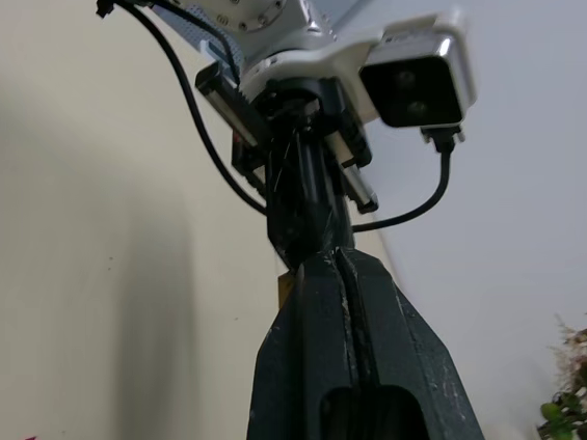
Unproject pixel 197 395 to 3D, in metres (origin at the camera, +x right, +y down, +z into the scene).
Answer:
(-0.067, 0.124, 0.288)

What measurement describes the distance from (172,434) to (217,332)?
0.095 meters

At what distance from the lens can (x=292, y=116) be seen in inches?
6.90

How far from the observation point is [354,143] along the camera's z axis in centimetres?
18.4

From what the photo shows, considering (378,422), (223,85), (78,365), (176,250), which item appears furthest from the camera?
(176,250)

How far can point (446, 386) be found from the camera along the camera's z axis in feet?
0.201

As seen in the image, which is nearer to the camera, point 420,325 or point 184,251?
point 420,325

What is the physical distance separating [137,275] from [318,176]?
0.666 feet

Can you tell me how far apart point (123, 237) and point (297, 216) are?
0.212 meters

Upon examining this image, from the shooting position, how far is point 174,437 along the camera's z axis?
255 mm

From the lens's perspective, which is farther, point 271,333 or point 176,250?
point 176,250

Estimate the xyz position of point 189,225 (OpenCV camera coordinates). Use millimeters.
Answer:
(-95, 5, 382)

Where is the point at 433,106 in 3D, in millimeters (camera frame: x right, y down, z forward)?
(60, -48, 173)

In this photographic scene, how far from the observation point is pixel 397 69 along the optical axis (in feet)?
0.535

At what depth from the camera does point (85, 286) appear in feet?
0.876

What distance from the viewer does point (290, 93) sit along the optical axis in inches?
7.10

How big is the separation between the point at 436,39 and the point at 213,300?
272 mm

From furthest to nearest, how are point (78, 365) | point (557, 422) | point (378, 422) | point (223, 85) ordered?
point (557, 422), point (78, 365), point (223, 85), point (378, 422)

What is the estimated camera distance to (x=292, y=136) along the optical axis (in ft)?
0.561

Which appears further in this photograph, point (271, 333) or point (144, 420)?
point (144, 420)

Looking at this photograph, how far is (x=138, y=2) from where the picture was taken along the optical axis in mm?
228
